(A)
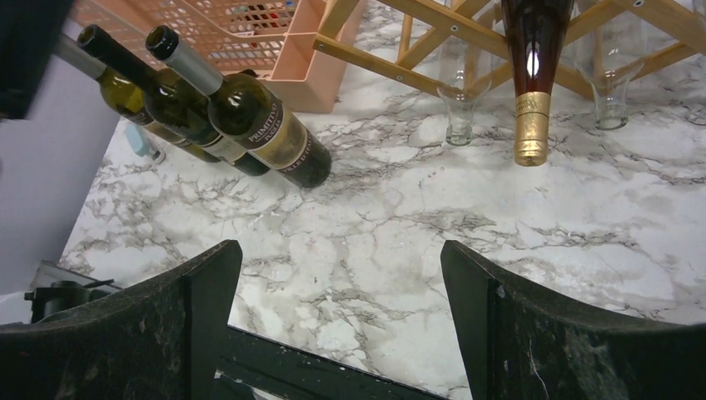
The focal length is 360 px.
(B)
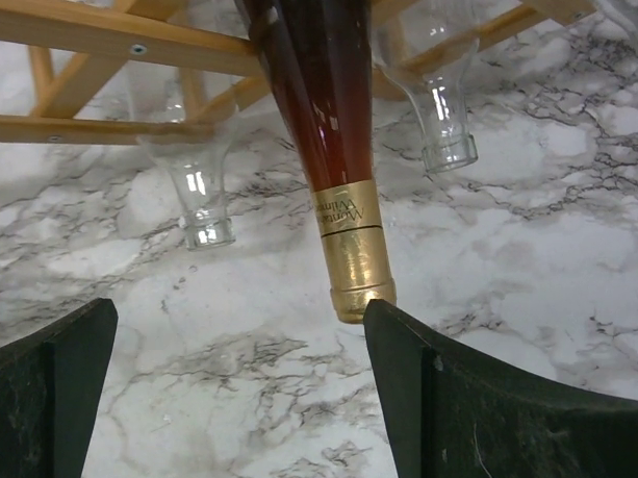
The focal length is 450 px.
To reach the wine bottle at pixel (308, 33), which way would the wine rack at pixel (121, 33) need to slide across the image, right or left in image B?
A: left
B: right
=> B
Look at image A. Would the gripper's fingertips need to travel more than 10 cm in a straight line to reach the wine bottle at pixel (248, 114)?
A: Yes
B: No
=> A
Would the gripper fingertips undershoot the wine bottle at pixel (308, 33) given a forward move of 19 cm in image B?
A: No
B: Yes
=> A
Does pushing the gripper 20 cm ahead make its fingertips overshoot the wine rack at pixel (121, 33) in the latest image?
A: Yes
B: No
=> A
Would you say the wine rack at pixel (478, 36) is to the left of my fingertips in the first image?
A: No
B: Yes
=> A
